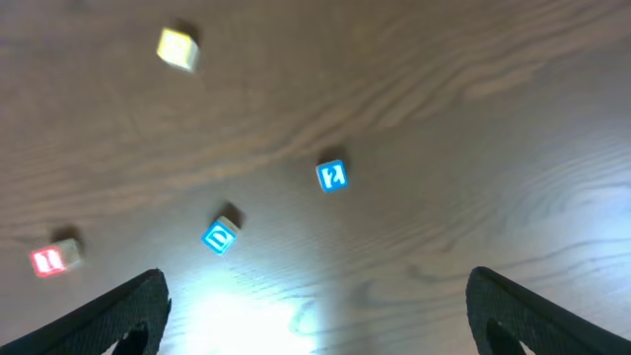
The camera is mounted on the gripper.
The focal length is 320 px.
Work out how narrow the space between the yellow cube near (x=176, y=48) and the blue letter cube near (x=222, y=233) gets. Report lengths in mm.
About 176 mm.

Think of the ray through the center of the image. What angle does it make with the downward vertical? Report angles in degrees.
About 6°.

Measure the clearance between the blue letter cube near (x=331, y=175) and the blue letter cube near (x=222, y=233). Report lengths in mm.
About 111 mm.

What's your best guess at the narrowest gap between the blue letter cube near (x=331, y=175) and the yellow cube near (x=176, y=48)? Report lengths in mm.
About 185 mm.

